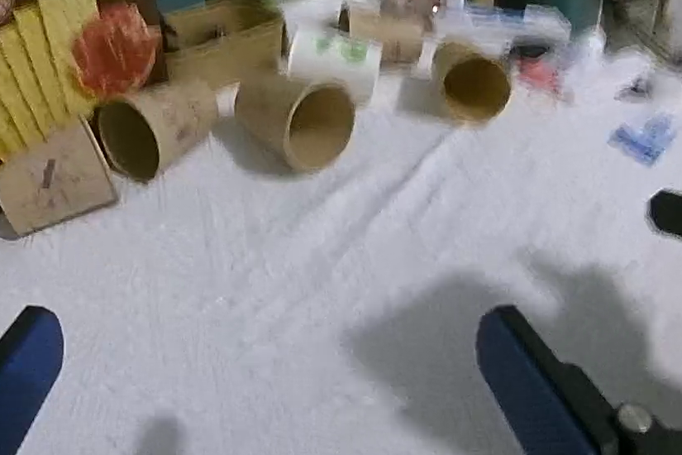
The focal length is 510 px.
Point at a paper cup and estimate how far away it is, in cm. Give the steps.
Location: (266, 106)
Edge pixels: (236, 116), (350, 132)
Size in the image = sqrt((350 - 236)^2 + (132 - 116)^2) = 115 px
Physical size ≈ 9.6 cm
Depth = focal length * physical size / size in the image = 510 * 9.6 / 115 = 42.6 cm
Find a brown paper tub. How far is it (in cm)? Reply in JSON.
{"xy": [473, 83], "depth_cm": 44.9}
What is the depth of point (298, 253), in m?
0.327
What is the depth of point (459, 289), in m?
0.289
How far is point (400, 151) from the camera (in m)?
0.414
